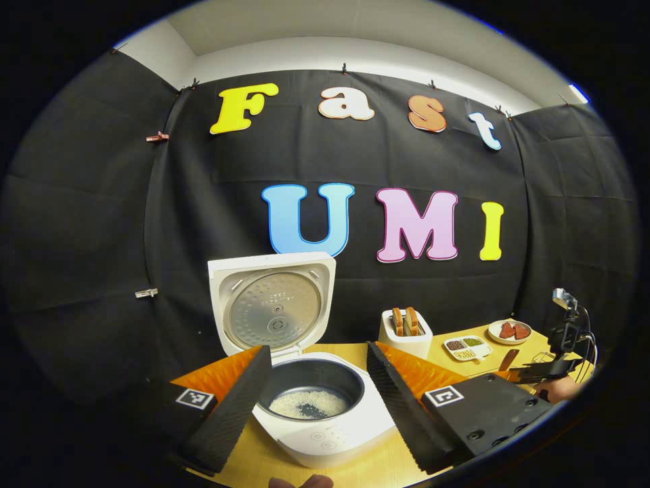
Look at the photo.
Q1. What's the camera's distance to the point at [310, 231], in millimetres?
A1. 752mm

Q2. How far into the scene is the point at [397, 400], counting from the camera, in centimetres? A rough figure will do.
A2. 7cm

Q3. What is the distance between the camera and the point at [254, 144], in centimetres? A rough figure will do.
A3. 72cm

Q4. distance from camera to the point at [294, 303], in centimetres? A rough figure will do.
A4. 40cm

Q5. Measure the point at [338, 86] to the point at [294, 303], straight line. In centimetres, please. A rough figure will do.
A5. 99cm

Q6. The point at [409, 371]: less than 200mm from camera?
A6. Yep

